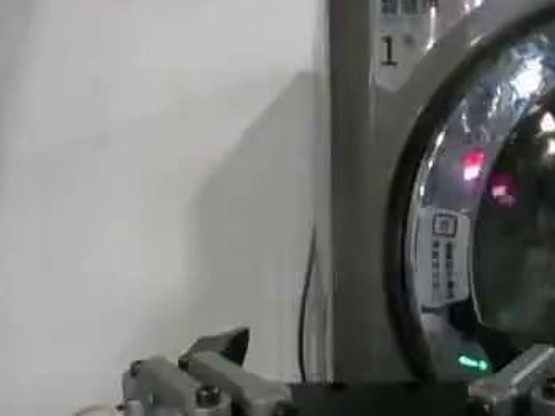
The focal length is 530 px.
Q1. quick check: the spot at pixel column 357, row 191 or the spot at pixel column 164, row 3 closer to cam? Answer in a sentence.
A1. Of the two, the spot at pixel column 357, row 191 and the spot at pixel column 164, row 3, the one nearest the camera is the spot at pixel column 357, row 191.

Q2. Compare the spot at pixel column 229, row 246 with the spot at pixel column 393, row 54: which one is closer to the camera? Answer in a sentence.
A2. Comparing the spot at pixel column 229, row 246 with the spot at pixel column 393, row 54, the nearer to the camera is the spot at pixel column 393, row 54.

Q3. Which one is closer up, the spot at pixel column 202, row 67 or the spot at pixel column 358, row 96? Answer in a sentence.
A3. Depth-wise, of the spot at pixel column 202, row 67 and the spot at pixel column 358, row 96, the nearer is the spot at pixel column 358, row 96.

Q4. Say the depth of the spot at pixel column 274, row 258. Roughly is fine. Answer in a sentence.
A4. Looking through the camera, the spot at pixel column 274, row 258 is about 1.4 m away.

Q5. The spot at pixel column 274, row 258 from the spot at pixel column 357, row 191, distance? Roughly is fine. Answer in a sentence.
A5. The direct distance between the spot at pixel column 274, row 258 and the spot at pixel column 357, row 191 works out to 0.9 m.

